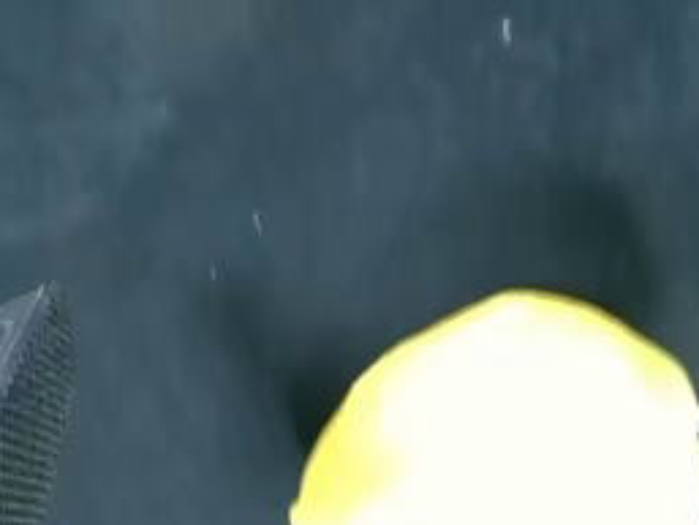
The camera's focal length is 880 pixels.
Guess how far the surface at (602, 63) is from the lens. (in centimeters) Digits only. 17.0
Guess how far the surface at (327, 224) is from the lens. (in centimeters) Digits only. 17.2
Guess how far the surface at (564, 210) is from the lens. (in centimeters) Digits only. 17.7
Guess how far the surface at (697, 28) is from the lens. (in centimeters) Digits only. 17.0
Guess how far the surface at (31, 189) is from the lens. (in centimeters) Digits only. 16.4
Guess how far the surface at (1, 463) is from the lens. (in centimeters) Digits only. 9.1
